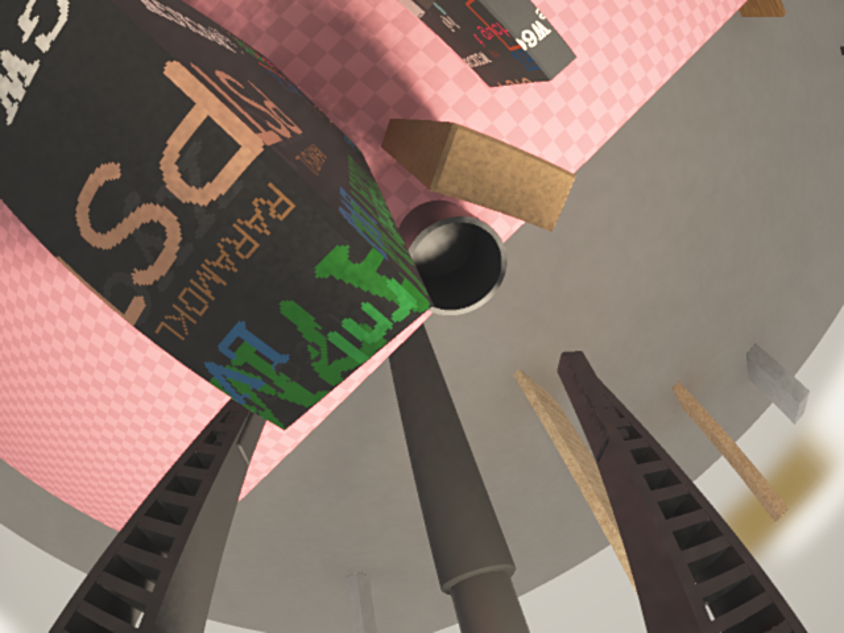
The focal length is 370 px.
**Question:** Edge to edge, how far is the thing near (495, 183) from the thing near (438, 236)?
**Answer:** 1.3 cm

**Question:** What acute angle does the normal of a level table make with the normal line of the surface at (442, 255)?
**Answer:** 0 deg

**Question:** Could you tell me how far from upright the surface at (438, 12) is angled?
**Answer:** 0 deg

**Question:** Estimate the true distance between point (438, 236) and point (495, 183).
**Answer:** 9.7 cm

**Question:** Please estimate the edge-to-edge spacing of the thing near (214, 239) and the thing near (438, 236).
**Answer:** 3.0 cm

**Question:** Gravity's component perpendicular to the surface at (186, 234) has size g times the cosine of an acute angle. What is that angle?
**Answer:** 0 deg

